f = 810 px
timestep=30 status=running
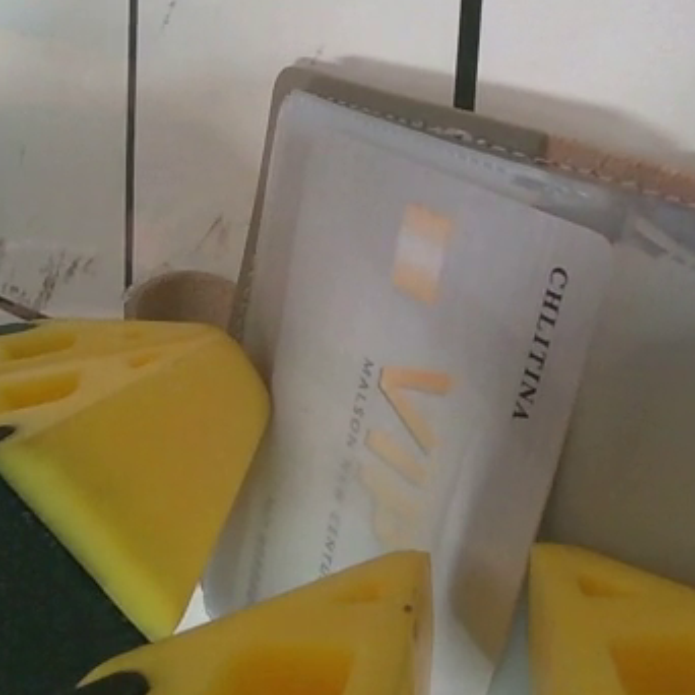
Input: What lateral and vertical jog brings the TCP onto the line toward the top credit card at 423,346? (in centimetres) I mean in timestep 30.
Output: 0.7 left and 2.1 up
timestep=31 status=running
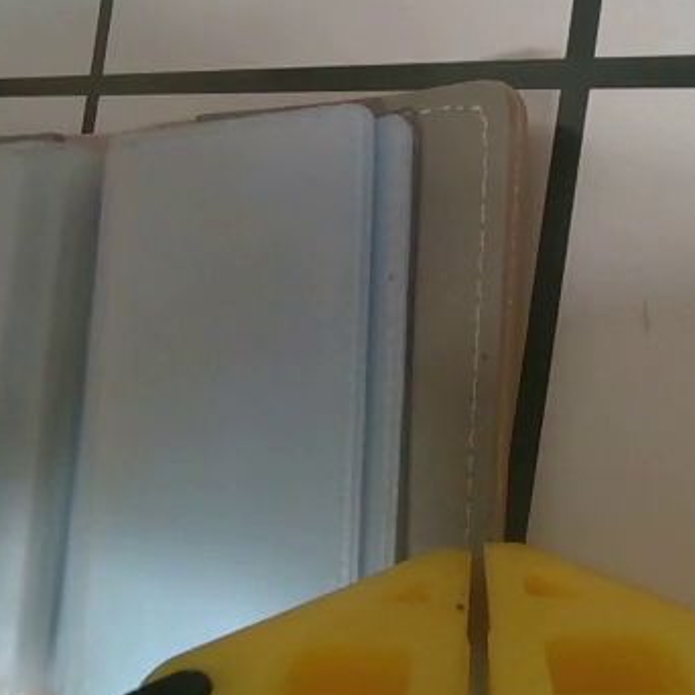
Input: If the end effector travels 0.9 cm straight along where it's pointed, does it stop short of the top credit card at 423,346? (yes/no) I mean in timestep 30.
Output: yes
